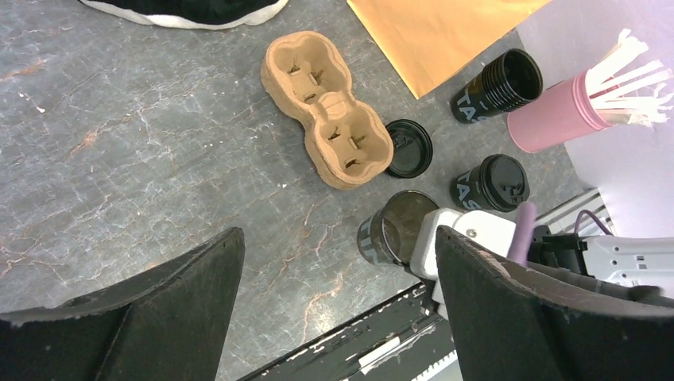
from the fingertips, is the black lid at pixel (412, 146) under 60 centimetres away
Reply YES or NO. YES
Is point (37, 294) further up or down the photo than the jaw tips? down
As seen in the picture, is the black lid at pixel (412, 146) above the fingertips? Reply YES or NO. YES
